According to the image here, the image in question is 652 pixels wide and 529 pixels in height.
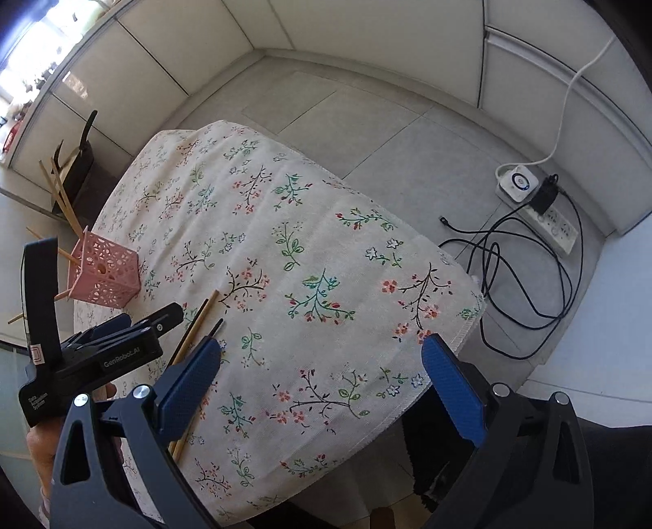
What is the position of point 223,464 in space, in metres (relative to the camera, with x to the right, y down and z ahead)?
(-0.096, 0.191, 0.176)

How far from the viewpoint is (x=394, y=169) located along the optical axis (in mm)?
506

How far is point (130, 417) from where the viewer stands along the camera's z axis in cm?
4.8

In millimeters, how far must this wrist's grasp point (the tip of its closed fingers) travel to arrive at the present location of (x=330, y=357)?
58

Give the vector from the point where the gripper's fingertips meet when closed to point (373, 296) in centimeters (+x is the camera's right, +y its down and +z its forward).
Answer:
(3.6, -1.7, 5.2)

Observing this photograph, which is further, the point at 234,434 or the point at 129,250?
the point at 129,250

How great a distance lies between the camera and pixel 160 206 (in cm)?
31.8

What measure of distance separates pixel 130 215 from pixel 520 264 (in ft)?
2.332

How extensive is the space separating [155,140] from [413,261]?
0.558 meters

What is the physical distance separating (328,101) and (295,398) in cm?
77.5

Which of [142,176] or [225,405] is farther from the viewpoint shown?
[142,176]

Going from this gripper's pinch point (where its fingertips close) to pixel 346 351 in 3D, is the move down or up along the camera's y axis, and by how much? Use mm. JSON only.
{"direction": "down", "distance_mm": 24}

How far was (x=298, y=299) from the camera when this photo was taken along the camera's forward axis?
0.201 metres

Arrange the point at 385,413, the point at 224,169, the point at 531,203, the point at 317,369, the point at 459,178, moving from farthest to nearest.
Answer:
the point at 459,178 > the point at 531,203 > the point at 224,169 > the point at 317,369 > the point at 385,413

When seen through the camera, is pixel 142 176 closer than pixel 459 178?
Yes

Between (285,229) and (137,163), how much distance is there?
0.450 m

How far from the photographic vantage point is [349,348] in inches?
6.94

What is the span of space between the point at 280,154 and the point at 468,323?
253 mm

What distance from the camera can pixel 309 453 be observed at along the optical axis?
0.159m

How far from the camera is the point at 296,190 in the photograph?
232 millimetres

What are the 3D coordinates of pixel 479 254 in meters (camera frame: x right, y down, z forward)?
(0.290, -0.028, 0.398)

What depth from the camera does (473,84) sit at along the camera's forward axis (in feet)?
1.121

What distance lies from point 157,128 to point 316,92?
32.06 inches

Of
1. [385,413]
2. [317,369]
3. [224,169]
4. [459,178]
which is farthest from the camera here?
[459,178]

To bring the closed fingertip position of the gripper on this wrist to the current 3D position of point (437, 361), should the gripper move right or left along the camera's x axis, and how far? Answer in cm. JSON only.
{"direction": "right", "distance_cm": 4.7}

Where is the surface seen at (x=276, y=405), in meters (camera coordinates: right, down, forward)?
(-0.037, 0.111, 0.180)

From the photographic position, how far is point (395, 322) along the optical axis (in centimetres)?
17.0
